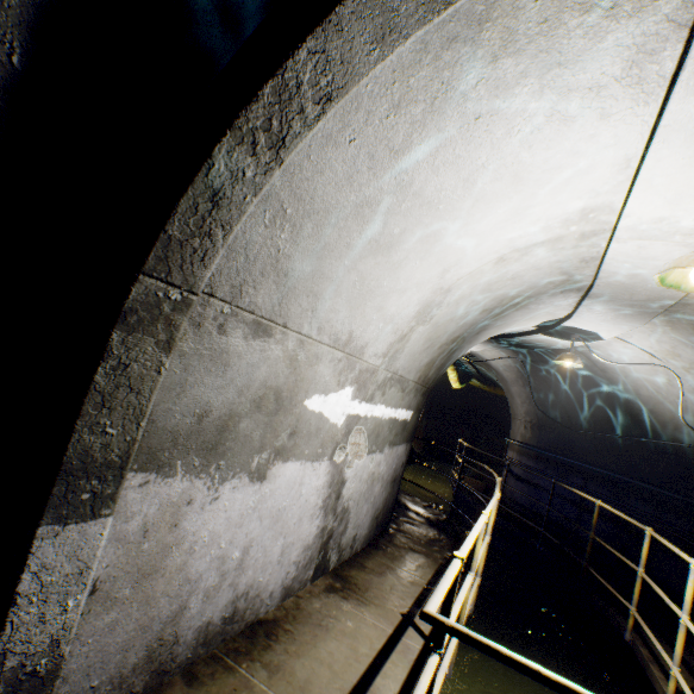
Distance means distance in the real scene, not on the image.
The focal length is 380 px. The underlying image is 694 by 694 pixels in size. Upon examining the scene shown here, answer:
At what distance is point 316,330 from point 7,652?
2.04m

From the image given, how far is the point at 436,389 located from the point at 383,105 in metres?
18.1

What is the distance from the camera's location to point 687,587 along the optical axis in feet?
11.2

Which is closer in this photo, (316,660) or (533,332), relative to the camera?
(316,660)

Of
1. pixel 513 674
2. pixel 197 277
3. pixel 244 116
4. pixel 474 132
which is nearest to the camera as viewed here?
pixel 244 116

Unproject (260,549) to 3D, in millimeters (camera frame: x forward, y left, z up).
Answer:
(2853, 656, -1526)

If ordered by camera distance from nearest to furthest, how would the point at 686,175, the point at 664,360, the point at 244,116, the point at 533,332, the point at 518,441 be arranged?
1. the point at 244,116
2. the point at 686,175
3. the point at 664,360
4. the point at 533,332
5. the point at 518,441

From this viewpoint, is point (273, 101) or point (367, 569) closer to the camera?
point (273, 101)

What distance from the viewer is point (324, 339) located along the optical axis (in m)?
2.84

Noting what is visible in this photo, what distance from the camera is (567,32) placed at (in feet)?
5.47

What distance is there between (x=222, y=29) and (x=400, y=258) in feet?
6.01

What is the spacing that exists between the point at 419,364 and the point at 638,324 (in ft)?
9.82

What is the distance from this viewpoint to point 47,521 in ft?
4.31

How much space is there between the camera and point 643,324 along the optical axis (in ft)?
16.1

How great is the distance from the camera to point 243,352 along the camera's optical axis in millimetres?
2200

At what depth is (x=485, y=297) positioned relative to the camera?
435 centimetres

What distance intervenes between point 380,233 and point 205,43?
56.4 inches

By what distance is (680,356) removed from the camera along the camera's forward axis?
17.2ft

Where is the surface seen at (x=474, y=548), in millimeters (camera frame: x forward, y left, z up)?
(3133, -1066, -1690)

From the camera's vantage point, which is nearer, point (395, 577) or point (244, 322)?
point (244, 322)

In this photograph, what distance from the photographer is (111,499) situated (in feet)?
4.91

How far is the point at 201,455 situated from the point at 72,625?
0.85 m

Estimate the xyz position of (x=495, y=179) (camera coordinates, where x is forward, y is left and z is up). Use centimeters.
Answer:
(251, -98, 110)
